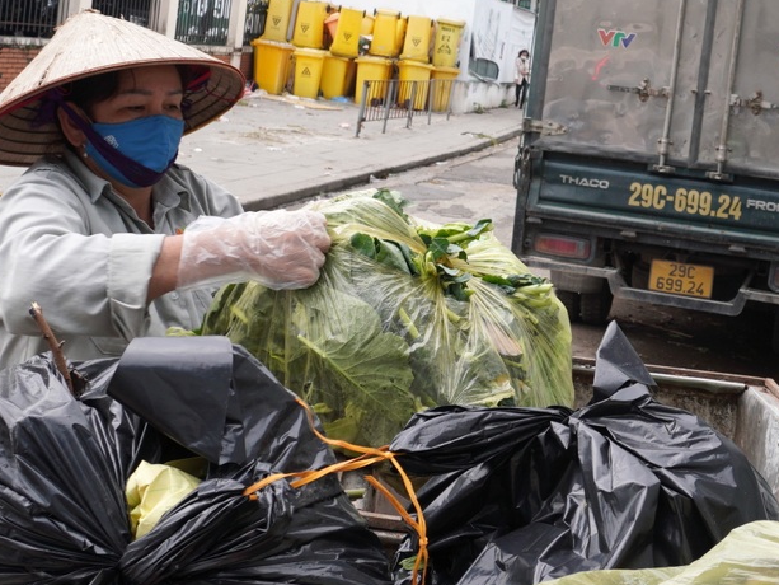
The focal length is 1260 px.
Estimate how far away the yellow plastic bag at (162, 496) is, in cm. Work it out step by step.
Edge pixels: (130, 527), (203, 460)
True size: about 13.0 cm
Size in pixels = sqrt((203 - 130)^2 + (527 - 460)^2) = 99 px
Distance from the camera = focal length * true size / size in pixels = 1260 * 13.0 / 99 = 165.5 cm
